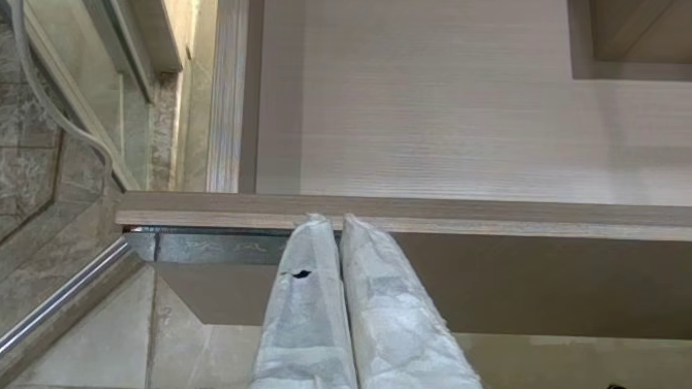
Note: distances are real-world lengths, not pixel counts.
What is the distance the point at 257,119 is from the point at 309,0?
0.11 metres

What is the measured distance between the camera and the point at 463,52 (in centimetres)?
49.7

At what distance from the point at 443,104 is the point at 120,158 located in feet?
0.83

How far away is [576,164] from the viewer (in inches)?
18.70

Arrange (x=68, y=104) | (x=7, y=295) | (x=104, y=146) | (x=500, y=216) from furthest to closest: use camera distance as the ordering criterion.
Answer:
(x=7, y=295), (x=104, y=146), (x=68, y=104), (x=500, y=216)

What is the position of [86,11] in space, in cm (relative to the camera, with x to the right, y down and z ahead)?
(-20.1, -14.0, 52.0)

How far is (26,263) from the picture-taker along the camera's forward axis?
639 mm

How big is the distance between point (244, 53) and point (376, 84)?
0.15 meters

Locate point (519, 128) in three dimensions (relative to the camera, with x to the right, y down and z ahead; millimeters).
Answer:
(114, -43, 480)

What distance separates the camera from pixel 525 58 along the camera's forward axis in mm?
499

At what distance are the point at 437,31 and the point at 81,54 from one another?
25.6cm

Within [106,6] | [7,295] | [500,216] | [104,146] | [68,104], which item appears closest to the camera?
[500,216]

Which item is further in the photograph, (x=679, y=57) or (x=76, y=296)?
(x=76, y=296)

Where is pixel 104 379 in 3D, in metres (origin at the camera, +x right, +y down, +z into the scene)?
(-0.236, 0.180, 0.624)

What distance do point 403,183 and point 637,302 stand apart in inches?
6.46

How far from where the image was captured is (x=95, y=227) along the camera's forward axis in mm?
650

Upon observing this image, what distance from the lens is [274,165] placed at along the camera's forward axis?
0.46 m

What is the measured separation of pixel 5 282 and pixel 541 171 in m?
0.50

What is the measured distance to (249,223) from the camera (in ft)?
0.81

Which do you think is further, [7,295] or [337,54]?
[7,295]

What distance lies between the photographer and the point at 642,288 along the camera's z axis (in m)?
0.33

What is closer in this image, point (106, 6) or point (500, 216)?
point (500, 216)

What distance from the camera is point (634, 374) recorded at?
684 mm
